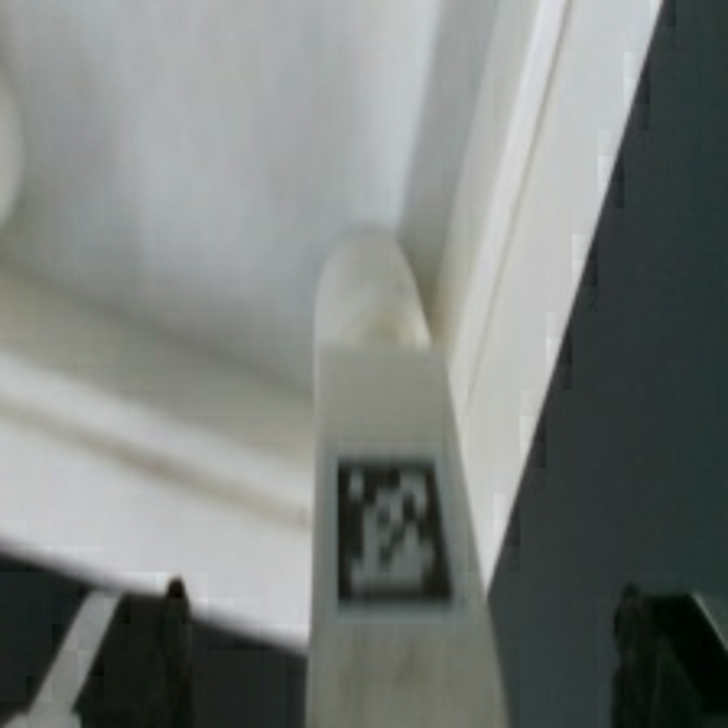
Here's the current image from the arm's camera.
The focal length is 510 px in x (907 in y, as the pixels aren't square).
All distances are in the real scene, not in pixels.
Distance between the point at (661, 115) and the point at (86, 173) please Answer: 16.9 cm
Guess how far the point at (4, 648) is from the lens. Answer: 17.7 cm
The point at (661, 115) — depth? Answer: 15.8 cm
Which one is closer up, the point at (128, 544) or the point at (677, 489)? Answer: the point at (128, 544)
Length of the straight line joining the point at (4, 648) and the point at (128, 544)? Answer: 7.7 cm
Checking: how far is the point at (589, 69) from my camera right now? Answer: 12.3 cm
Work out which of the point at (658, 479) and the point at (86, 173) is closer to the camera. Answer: the point at (86, 173)
